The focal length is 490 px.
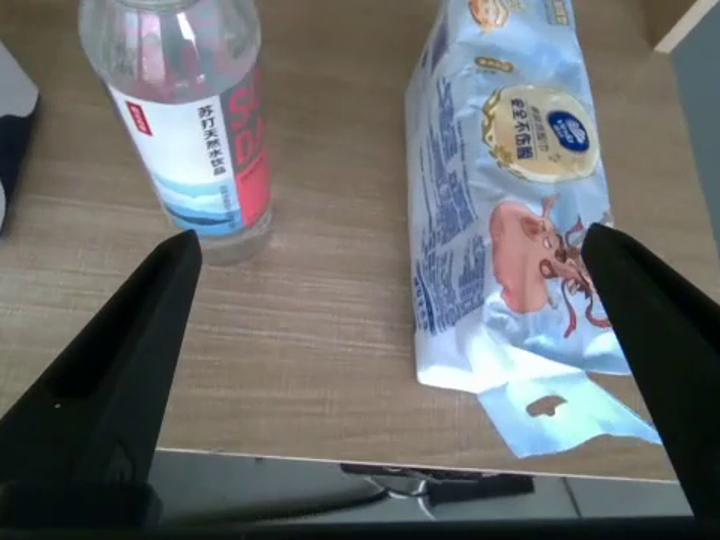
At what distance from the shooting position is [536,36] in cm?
24.9

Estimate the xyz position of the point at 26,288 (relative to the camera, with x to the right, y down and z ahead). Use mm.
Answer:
(-187, 11, 268)

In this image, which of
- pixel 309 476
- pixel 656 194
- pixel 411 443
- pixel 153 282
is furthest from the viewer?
pixel 309 476

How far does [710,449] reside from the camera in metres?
0.078

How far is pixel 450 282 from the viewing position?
0.732ft

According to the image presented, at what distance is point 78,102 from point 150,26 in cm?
22.3

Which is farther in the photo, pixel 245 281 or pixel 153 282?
pixel 245 281

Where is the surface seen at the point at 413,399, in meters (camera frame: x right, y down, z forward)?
(0.030, 0.075, 0.281)

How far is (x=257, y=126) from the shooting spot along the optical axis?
195 millimetres

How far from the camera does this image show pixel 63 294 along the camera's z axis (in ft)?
0.887

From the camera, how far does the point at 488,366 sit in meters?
0.210

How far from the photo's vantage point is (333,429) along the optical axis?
0.268 meters

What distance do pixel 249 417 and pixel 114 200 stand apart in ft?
0.511

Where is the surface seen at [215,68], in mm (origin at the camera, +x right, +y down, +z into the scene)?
(-45, -63, 151)

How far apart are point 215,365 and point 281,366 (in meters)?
0.036

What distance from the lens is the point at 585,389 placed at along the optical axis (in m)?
0.209

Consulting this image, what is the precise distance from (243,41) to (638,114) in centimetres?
35.6

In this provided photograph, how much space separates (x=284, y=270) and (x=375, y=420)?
0.338ft

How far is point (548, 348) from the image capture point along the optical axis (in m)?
0.187

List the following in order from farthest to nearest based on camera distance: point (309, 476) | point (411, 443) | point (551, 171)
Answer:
1. point (309, 476)
2. point (411, 443)
3. point (551, 171)

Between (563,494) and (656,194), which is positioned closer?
(656,194)

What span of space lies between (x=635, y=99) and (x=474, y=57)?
9.23 inches

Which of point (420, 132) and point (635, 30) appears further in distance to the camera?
point (635, 30)
